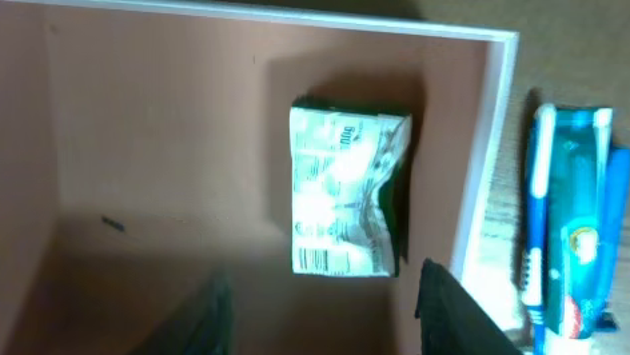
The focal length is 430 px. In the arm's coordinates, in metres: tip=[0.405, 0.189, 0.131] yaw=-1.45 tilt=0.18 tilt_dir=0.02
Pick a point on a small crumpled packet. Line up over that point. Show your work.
Small crumpled packet: pixel (345, 190)
Where the gripper would land: (306, 148)
Gap right in the picture ≈ 0.018 m
Gap up in the picture ≈ -0.020 m
Picture right, in the arm's axes = (cos(yaw), sin(yaw)) = (cos(-1.45), sin(-1.45)) = (0.121, -0.993)
Picture up, in the arm's axes = (-sin(yaw), cos(yaw)) = (0.993, 0.121)
Move = gap right × picture right + gap up × picture up = 0.018 × (0.121, -0.993) + (-0.020) × (0.993, 0.121) = (-0.018, -0.020) m
Target = tip + move = (0.405, 0.189) + (-0.018, -0.020) = (0.387, 0.169) m
Length of the move = √((-0.018)² + (-0.020)²) = 0.027 m
Lined up already (within 0.02 m)? 0.027 ≥ 0.02, so no
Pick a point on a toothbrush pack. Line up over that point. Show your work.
Toothbrush pack: pixel (570, 220)
Where the gripper would land: (306, 148)
Gap right in the picture ≈ 0.139 m
Gap up in the picture ≈ -0.042 m
Picture right, in the arm's axes = (cos(yaw), sin(yaw)) = (cos(-1.45), sin(-1.45)) = (0.121, -0.993)
Picture up, in the arm's axes = (-sin(yaw), cos(yaw)) = (0.993, 0.121)
Move = gap right × picture right + gap up × picture up = 0.139 × (0.121, -0.993) + (-0.042) × (0.993, 0.121) = (-0.025, -0.143) m
Target = tip + move = (0.405, 0.189) + (-0.025, -0.143) = (0.380, 0.046) m
Length of the move = √((-0.025)² + (-0.143)²) = 0.145 m
Lined up already (within 0.02 m)? 0.145 ≥ 0.02, so no
